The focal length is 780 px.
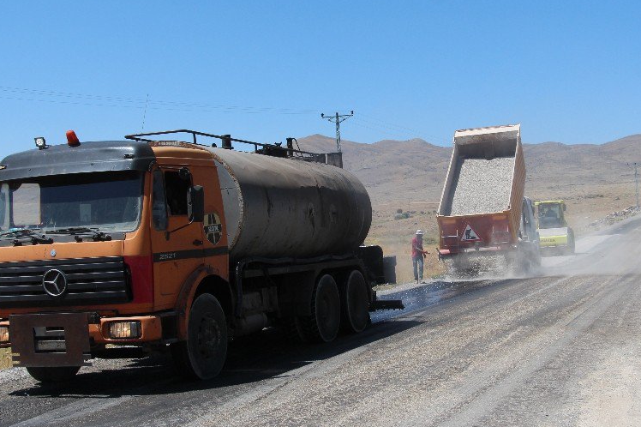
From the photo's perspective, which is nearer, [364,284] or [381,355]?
[381,355]

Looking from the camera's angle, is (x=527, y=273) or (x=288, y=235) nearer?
(x=288, y=235)

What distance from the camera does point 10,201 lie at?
895cm

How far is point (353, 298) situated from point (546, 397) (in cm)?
632

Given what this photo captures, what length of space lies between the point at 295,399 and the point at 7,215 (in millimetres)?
3857

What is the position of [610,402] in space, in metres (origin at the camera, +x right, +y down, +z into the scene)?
(2.75, 1.79, 7.29)

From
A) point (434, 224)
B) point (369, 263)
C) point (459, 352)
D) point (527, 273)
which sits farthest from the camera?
point (434, 224)

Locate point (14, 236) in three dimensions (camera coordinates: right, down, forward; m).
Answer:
(-3.32, 0.25, 8.70)

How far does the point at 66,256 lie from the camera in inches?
330

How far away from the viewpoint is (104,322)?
27.4 ft

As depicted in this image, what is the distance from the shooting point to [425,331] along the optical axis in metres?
12.7

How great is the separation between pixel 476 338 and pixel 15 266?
6.44 metres

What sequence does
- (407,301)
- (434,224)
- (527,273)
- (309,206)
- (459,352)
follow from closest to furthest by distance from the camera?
(459,352), (309,206), (407,301), (527,273), (434,224)

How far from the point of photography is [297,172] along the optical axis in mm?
12159

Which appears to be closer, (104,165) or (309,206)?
(104,165)

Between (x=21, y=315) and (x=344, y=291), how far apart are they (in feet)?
19.5

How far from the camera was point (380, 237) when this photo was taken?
58142 millimetres

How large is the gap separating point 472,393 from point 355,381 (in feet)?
4.74

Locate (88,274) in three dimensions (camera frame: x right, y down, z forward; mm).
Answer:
(-2421, 642, 8336)

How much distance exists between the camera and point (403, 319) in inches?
590

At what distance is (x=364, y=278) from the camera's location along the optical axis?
46.3 feet

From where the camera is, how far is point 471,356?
32.8ft

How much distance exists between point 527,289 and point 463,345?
913 centimetres
